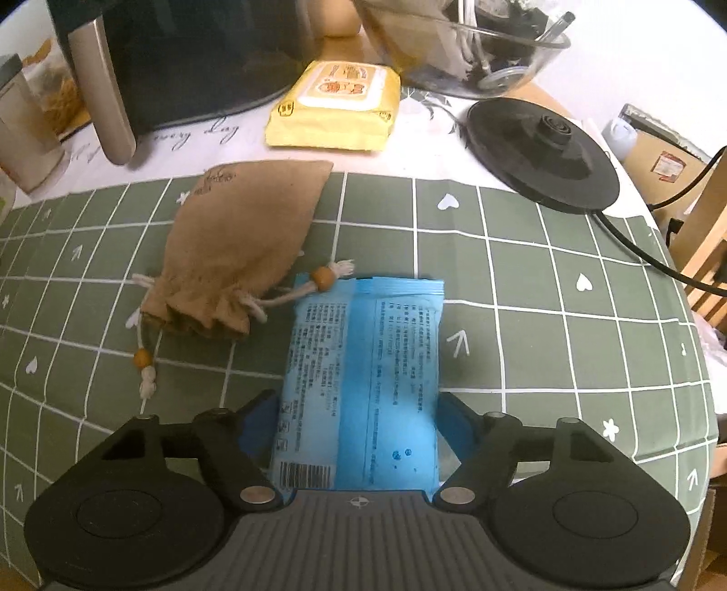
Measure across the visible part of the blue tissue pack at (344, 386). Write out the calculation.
Physical span ≈ 6.4 cm
Edges: (283, 385), (438, 389)
Span in pixels = sqrt((438 - 283)^2 + (389 - 385)^2) = 155 px
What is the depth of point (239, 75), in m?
0.227
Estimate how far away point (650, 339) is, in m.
0.174
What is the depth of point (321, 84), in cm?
22.2
